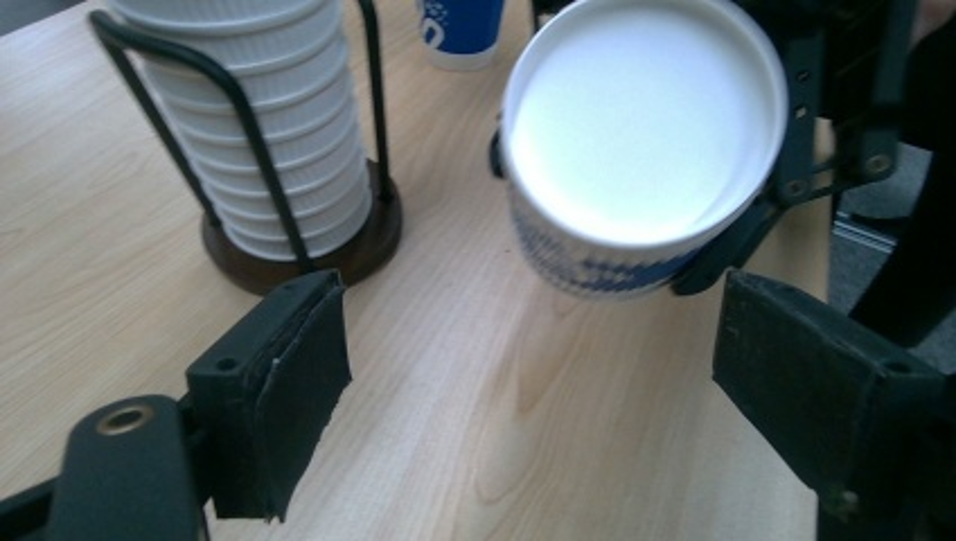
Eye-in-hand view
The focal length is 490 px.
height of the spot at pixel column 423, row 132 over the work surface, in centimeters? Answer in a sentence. It's 0.0 centimetres up.
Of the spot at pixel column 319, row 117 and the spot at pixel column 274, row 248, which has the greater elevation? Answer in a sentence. The spot at pixel column 319, row 117 is higher.
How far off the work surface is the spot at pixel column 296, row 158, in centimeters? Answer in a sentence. It's 7.5 centimetres up.
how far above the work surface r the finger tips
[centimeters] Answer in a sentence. The drop is 12.0 centimetres.
